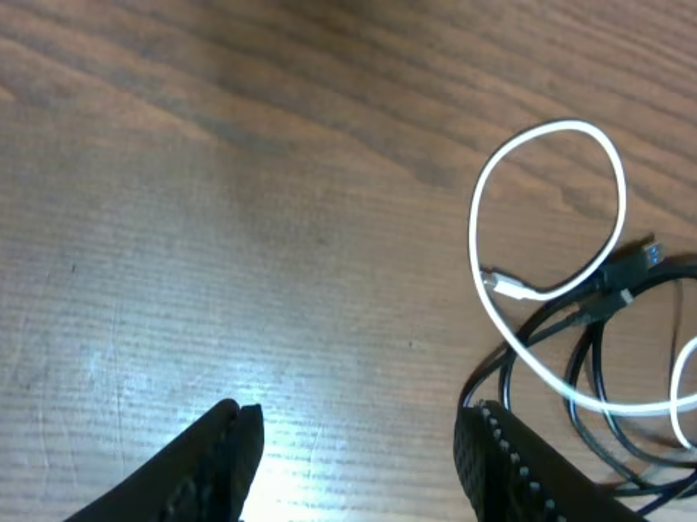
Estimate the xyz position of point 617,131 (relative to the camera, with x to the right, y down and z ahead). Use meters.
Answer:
(0.138, -0.067, 0.237)

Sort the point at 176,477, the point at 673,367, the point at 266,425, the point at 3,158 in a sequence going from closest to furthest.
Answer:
1. the point at 176,477
2. the point at 3,158
3. the point at 266,425
4. the point at 673,367

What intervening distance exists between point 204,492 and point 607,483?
0.291 metres

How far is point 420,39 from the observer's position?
207 millimetres

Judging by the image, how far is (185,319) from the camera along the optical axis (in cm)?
20.5

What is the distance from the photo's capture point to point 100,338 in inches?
7.82

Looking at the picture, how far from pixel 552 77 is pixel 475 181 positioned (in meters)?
0.063

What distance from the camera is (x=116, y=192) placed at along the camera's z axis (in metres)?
0.191

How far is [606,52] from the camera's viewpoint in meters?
0.228

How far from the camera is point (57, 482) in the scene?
205 mm

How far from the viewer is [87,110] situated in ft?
0.603

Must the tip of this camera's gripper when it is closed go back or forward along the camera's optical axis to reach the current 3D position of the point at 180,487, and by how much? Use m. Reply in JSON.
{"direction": "back", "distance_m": 0.034}

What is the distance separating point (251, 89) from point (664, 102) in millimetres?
210

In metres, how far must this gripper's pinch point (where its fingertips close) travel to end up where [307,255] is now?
0.124

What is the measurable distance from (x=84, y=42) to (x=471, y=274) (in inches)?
7.52

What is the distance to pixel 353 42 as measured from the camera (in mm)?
201

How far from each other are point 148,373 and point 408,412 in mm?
124

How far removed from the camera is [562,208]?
0.237 meters

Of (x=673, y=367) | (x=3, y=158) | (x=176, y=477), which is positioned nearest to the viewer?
(x=176, y=477)

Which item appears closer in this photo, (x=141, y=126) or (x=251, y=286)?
(x=141, y=126)

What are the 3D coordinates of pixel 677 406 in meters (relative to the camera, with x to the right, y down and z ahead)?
(0.199, 0.088, 0.278)

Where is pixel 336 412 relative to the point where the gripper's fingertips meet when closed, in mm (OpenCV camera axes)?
(-8, 39, 133)

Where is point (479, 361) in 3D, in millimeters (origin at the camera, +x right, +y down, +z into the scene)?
(68, 52, 241)

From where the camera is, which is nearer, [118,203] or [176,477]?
[176,477]

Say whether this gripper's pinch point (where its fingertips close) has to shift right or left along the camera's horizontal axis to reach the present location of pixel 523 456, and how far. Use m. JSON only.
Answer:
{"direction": "right", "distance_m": 0.024}

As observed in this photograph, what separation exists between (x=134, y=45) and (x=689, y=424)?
35.9 centimetres

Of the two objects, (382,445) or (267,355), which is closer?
(267,355)
